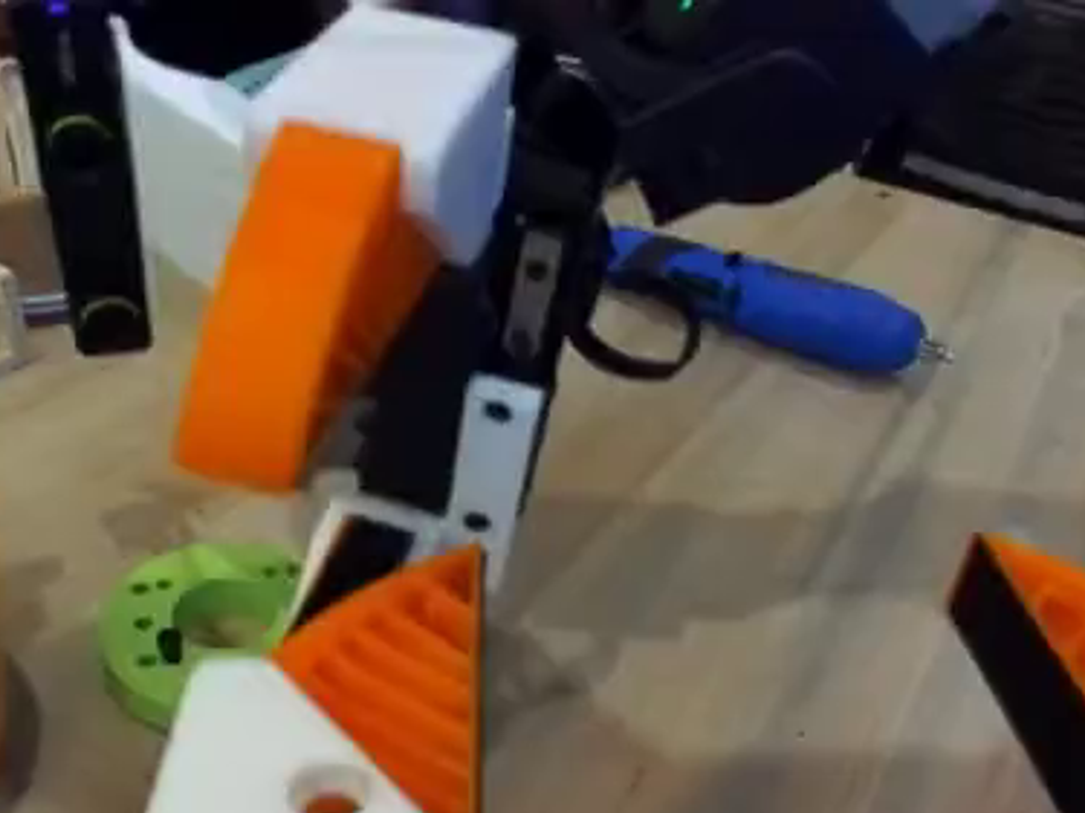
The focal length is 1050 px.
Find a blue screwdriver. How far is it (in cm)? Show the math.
Pixel: (826, 319)
Edge pixels: (769, 344), (788, 271)
Size in the image = √((788 - 769)² + (344 - 271)²) = 75 px
True size ≈ 4.2 cm
Distance = focal length × true size / size in the image = 1050 × 4.2 / 75 = 58.8 cm
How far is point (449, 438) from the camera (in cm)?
25.6
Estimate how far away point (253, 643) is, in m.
0.392
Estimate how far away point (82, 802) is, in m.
0.336
